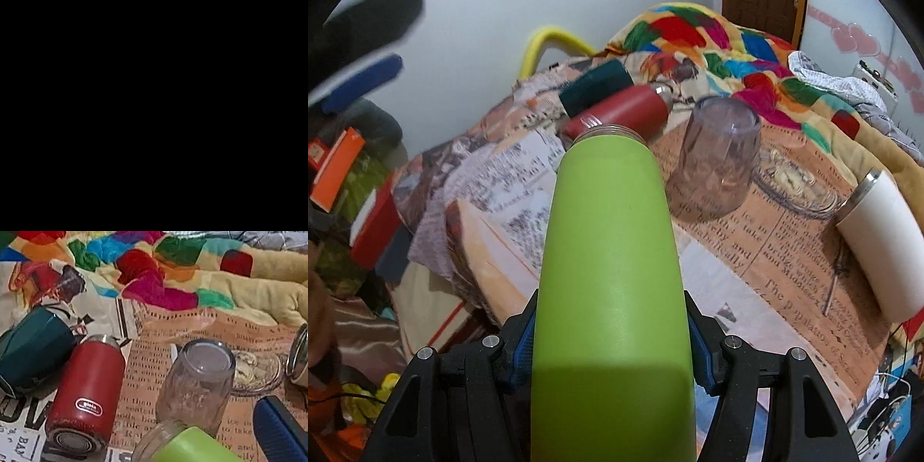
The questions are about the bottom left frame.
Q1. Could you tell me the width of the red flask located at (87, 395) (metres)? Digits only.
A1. 0.057

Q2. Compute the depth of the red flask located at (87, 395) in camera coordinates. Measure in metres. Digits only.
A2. 0.272

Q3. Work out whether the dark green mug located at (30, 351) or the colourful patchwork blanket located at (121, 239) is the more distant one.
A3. colourful patchwork blanket

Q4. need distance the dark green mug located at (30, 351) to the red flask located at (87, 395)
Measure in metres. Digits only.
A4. 0.081

